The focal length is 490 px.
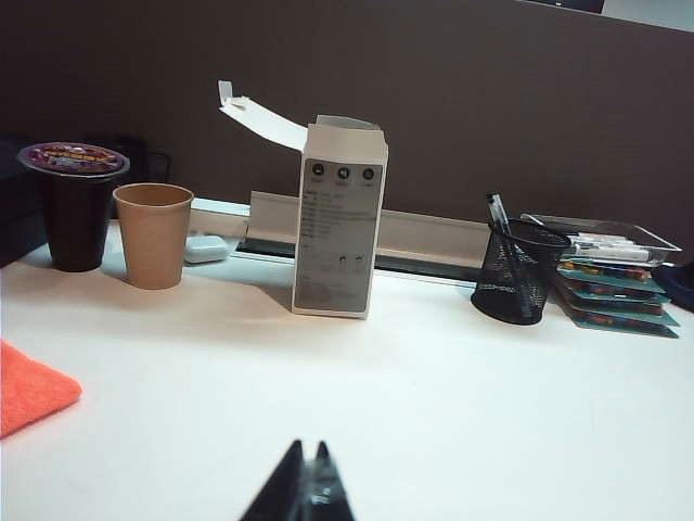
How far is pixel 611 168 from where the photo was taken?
708mm

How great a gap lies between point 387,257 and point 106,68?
1.469 ft

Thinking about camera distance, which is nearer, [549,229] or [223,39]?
[549,229]

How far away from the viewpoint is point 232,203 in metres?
0.73

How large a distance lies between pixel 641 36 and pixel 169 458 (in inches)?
27.96

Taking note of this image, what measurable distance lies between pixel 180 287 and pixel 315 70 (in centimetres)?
33.6

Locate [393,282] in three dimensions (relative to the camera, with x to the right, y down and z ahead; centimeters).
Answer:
(4.5, 2.6, 60.4)

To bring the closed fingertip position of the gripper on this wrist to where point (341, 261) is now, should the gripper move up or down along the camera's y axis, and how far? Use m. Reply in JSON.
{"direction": "up", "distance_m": 0.039}

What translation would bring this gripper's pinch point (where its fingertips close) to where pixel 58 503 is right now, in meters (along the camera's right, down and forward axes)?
(-0.156, 0.095, 0.177)

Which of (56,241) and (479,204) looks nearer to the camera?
(56,241)

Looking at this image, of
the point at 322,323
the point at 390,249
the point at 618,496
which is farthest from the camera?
the point at 390,249

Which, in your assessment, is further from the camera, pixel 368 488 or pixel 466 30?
pixel 466 30

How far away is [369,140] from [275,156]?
0.979 ft

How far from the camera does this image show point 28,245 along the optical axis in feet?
1.75

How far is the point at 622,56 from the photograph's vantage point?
2.107 ft

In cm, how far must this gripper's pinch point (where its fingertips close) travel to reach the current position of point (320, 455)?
25.3

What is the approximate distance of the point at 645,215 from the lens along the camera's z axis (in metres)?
0.74

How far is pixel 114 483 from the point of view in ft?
0.95

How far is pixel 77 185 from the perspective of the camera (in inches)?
18.09

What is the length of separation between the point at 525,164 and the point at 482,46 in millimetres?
173

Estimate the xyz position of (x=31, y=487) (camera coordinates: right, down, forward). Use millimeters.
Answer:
(-184, 128, 278)

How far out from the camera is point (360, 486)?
31.3cm

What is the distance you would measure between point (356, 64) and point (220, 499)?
1.773 feet

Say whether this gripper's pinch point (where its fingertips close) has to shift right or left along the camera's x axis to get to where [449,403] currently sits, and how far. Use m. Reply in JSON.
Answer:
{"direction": "right", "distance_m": 0.085}

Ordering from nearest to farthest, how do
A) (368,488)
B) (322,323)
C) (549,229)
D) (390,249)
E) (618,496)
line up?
(368,488) < (618,496) < (322,323) < (549,229) < (390,249)

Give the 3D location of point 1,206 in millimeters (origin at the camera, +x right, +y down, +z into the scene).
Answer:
(-347, -54, 483)

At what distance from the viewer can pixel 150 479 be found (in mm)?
296
